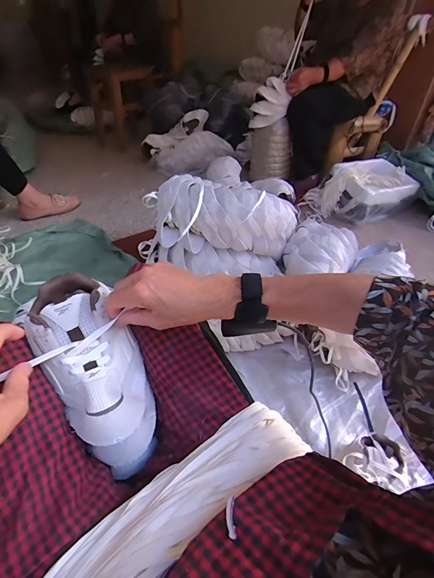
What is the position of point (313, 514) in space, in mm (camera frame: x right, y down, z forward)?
(74, 173, 248)

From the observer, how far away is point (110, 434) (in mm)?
356

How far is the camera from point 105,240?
113.8 cm

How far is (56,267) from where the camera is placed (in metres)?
1.036

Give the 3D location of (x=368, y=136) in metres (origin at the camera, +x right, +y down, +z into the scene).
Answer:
(0.718, -0.725, 1.539)

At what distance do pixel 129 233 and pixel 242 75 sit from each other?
144.5 centimetres

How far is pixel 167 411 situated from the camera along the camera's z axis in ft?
1.342

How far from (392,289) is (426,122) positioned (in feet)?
6.394

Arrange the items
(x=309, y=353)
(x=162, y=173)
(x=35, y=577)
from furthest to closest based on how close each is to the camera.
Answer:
(x=162, y=173)
(x=309, y=353)
(x=35, y=577)

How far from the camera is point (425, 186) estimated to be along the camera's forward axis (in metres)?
1.455

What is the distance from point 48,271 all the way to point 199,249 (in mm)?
518

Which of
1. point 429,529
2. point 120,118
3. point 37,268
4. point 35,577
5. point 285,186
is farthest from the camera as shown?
point 120,118

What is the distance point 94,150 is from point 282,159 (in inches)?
42.11

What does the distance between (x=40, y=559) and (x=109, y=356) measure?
193 millimetres

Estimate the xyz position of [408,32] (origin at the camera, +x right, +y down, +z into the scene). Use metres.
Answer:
(0.810, -1.084, 1.368)

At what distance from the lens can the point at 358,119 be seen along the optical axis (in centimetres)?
148.3

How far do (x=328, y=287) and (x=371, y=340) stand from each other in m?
0.070

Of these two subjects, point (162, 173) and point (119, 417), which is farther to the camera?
point (162, 173)

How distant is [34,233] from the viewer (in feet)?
3.778

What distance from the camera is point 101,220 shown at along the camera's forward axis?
4.444ft

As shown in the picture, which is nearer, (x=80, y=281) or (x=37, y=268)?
(x=80, y=281)

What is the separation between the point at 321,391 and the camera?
86.2 centimetres

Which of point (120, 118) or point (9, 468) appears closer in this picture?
point (9, 468)
